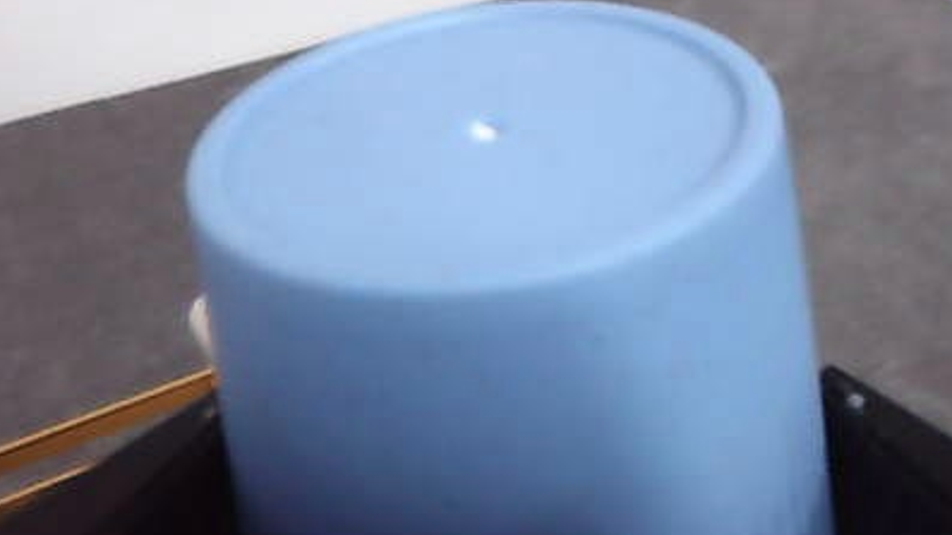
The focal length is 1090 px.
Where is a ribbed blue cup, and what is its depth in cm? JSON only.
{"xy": [499, 229], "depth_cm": 9.1}
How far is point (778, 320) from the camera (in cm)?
9.9
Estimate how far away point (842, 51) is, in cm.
71.8
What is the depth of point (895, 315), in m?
0.508
